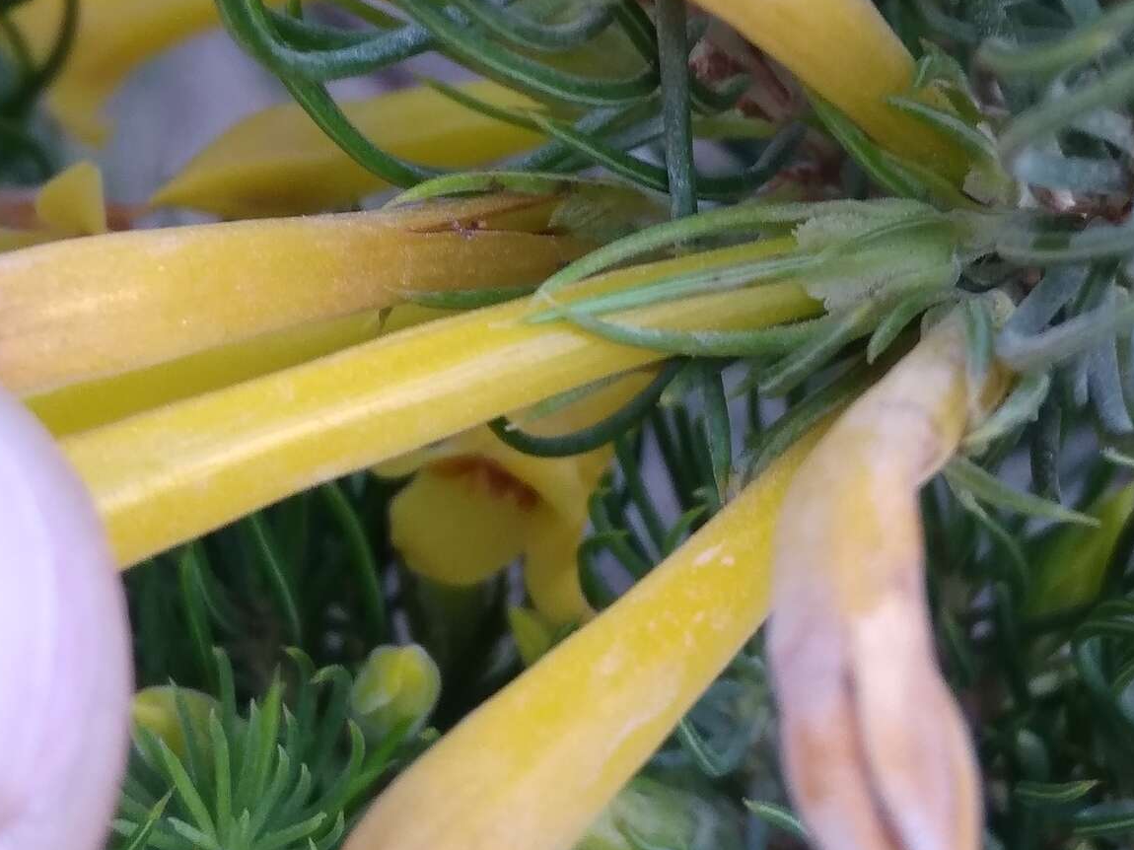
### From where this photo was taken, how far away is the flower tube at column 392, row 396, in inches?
3.2 in

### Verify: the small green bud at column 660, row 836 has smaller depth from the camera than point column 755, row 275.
no

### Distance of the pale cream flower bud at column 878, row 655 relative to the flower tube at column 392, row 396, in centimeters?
2.4 cm

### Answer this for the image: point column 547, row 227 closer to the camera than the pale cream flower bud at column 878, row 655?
no

